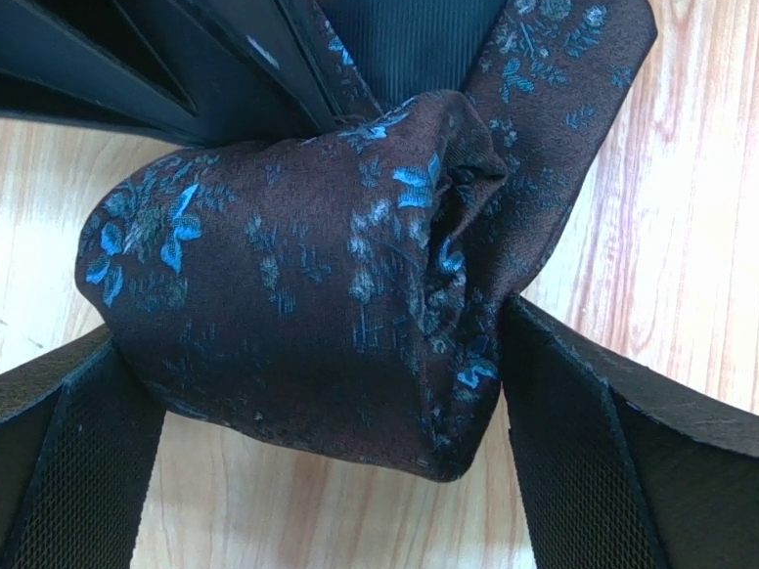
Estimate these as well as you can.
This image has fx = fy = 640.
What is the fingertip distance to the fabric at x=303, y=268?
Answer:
Something like 5.5 centimeters.
